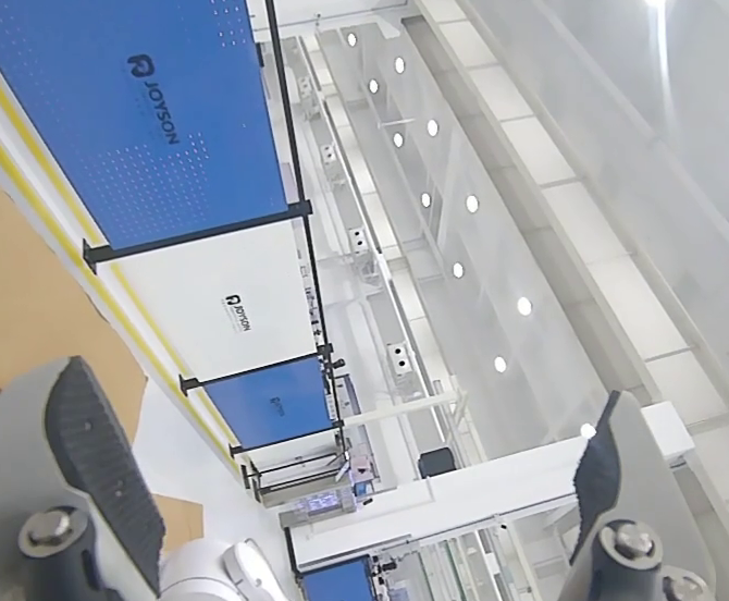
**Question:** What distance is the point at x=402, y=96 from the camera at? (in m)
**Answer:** 8.48 m.

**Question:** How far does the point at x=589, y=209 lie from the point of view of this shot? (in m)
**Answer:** 6.23 m.

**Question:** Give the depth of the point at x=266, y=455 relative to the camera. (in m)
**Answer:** 4.65 m.

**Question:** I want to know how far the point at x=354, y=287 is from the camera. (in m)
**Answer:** 7.66 m.

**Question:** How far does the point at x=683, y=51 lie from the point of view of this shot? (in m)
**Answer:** 4.89 m.

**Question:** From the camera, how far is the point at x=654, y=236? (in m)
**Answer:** 5.63 m.

